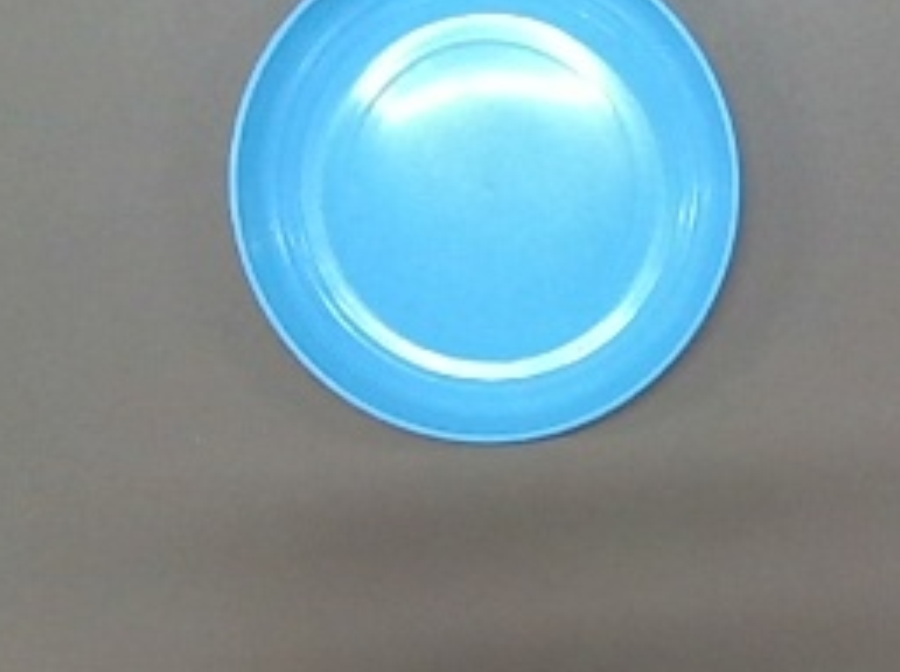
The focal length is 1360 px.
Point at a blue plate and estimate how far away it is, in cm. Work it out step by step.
Location: (488, 183)
Endpoints: (229, 185), (740, 185)
Size in the image = 740 - 229 = 511 px
Physical size ≈ 19.8 cm
Distance = focal length * physical size / size in the image = 1360 * 19.8 / 511 = 52.7 cm
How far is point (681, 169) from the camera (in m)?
0.535
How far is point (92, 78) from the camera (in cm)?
53.9
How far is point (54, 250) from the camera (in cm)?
55.0
